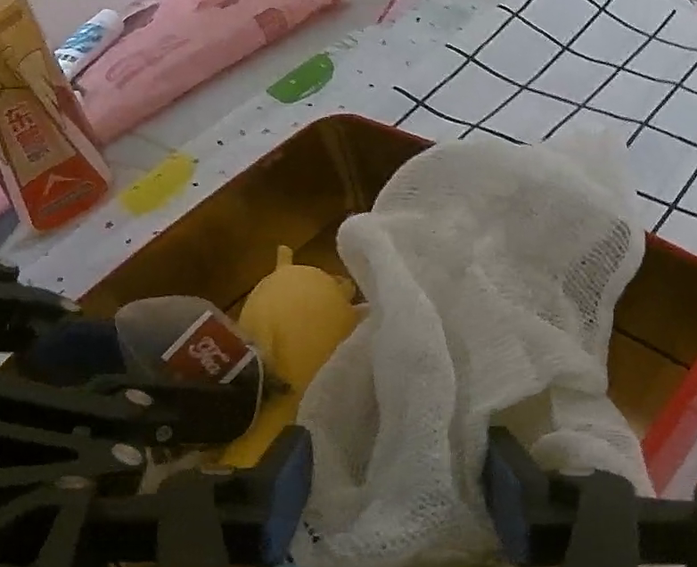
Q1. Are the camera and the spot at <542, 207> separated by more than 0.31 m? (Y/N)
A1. N

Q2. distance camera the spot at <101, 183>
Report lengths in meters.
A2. The spot at <101, 183> sits about 0.380 m away.

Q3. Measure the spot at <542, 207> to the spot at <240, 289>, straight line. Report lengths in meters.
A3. Around 0.148 m.

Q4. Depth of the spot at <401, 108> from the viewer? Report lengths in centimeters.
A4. 35.9 cm or so.

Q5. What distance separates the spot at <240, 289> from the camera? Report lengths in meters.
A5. Roughly 0.276 m.

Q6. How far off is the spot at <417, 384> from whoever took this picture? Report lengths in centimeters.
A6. The spot at <417, 384> sits about 13.7 cm away.

